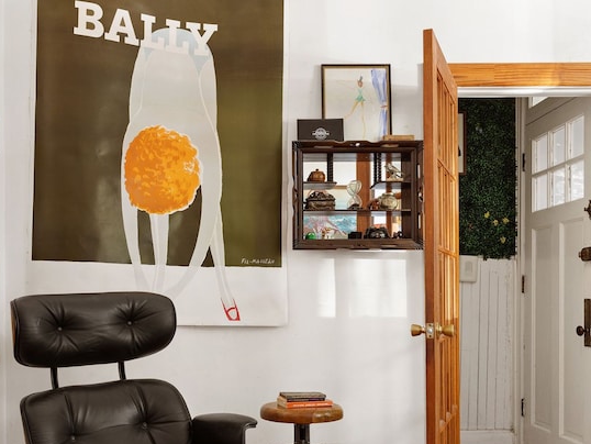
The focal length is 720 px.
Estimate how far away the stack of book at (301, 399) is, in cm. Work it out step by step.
Opposite edges: (276, 400), (331, 400)
Physical size ~ 23.4 cm
Size in the image = 331 - 276 = 55 px
Distance from the camera = focal length * physical size / size in the image = 720 * 23.4 / 55 = 306.3 cm
